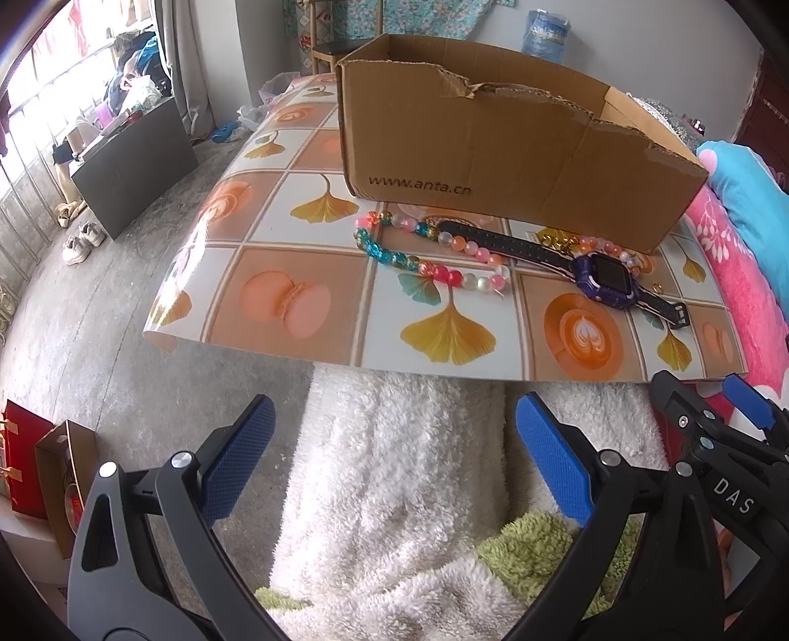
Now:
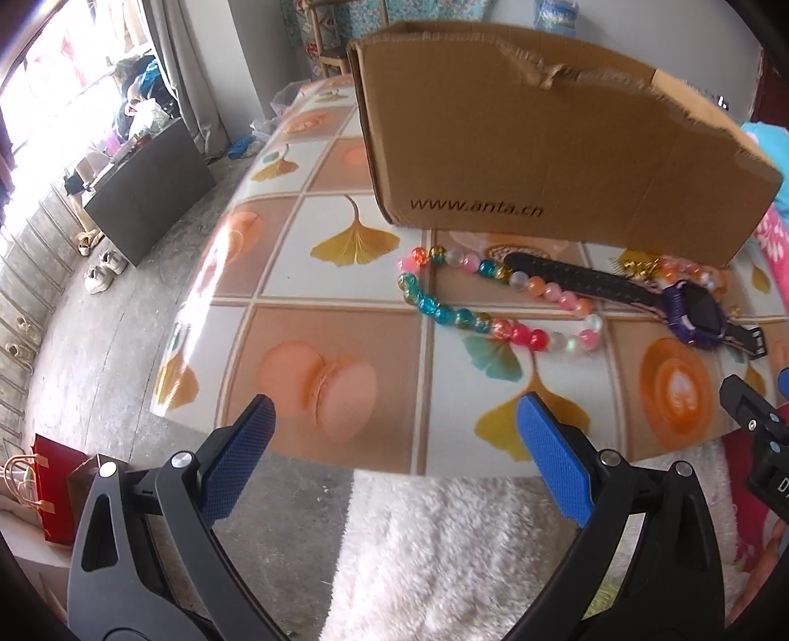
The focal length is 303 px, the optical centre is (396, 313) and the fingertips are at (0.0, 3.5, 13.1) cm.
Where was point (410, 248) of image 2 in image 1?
[365, 212]
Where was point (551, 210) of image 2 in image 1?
[477, 190]
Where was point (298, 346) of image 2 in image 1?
[274, 274]
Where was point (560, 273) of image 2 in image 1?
[481, 237]
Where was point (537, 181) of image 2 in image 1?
[465, 167]
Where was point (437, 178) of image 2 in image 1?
[390, 162]
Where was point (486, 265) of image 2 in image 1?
[421, 226]
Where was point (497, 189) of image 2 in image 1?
[434, 172]
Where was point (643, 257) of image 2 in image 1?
[562, 234]
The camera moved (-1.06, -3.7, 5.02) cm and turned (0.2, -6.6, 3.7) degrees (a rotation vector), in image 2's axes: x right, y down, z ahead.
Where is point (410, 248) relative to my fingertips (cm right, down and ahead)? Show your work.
Same point in image 1: (365, 212)
Lens distortion: too large to triangulate
Depth ≈ 17.5 cm
Right of the camera = (x − centre x) × depth ÷ focal length = (410 − 396) × 17.5 ÷ 303 = 0.8 cm
Down from the camera = (y − centre y) × depth ÷ focal length = (248 − 313) × 17.5 ÷ 303 = -3.8 cm
From the fingertips = (right, down, depth) − fingertips = (0.8, -3.8, 17.5) − (0.0, 3.5, 13.1) = (0.8, -7.3, 4.4) cm
Between the fingers? no
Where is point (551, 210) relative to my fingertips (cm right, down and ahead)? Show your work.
Same point in image 1: (477, 190)
Lens distortion: too large to triangulate
Depth ≈ 15.1 cm
Right of the camera ≈ 8.9 cm
Down from the camera ≈ -5.9 cm
From the fingertips = (right, down, depth) − fingertips = (8.9, -5.9, 15.1) − (0.0, 3.5, 13.1) = (8.9, -9.4, 2.0) cm
Between the fingers? no
